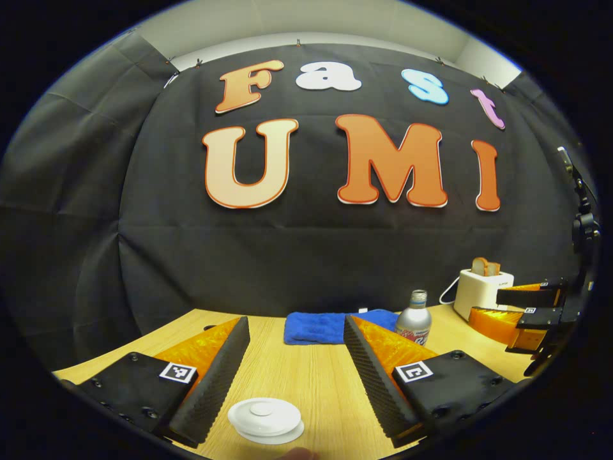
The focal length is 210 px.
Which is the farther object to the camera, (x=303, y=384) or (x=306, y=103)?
(x=306, y=103)

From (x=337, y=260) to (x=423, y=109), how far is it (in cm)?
67.9

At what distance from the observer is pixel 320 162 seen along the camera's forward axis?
0.55m

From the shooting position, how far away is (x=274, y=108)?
56.6 cm

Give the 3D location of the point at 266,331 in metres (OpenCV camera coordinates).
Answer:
(-0.108, 0.326, 0.496)

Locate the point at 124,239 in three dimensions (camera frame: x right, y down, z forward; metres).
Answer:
(-0.644, 0.035, 0.502)

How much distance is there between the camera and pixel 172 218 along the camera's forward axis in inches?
22.15

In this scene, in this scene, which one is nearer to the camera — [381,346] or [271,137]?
[381,346]

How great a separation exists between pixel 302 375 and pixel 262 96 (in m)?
0.93

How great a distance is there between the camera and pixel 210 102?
597mm

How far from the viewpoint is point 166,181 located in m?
0.57

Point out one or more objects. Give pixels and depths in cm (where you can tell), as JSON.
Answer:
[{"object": "white lidded teacup", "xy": [265, 420]}, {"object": "bottle", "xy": [414, 322], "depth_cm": 24.0}]

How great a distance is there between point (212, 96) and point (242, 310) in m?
0.94

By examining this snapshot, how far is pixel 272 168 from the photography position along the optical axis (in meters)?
0.56

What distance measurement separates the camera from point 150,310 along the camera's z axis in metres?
0.53

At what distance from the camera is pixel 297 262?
0.57 metres

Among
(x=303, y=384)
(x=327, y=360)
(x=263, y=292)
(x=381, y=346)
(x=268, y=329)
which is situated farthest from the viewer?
(x=263, y=292)

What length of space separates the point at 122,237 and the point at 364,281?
2.745 feet
